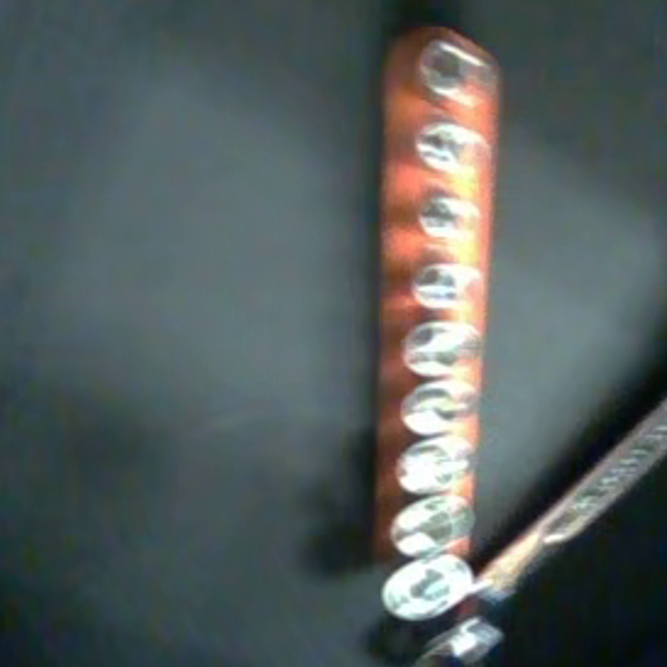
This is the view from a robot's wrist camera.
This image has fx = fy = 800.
The true width of the orange socket rail at (x=443, y=79) is 2.1cm.
The longest visible dimension of the orange socket rail at (x=443, y=79) is 11.1cm.
The orange socket rail at (x=443, y=79) sits 14.3cm from the camera.
